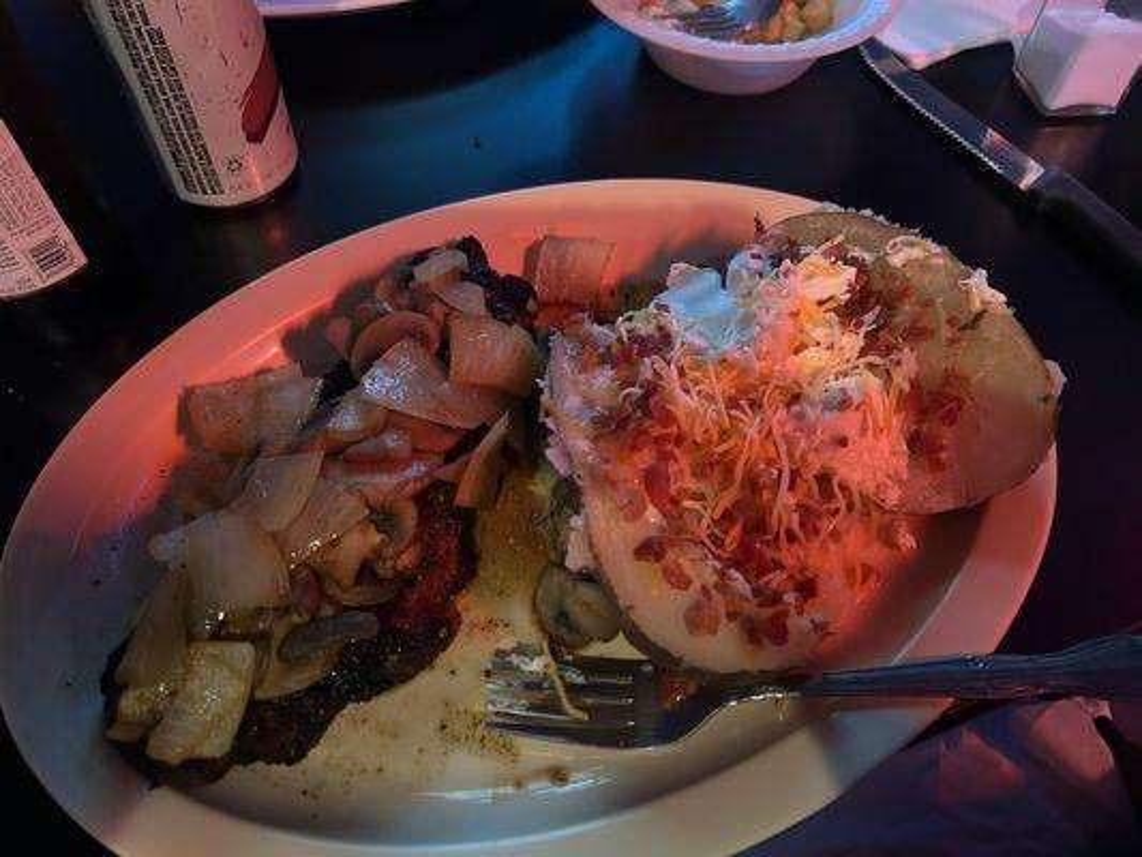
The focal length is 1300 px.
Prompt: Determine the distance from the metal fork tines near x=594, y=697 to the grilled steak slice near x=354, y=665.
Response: 0.067 metres

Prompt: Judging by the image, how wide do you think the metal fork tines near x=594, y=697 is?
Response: 0.023 metres

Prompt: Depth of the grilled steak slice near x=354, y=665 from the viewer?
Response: 0.358 metres

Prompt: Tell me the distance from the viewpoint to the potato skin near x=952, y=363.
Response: 0.381 metres

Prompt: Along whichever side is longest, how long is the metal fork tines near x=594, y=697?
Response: 0.068 metres

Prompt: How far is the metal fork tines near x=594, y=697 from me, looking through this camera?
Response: 0.361 metres

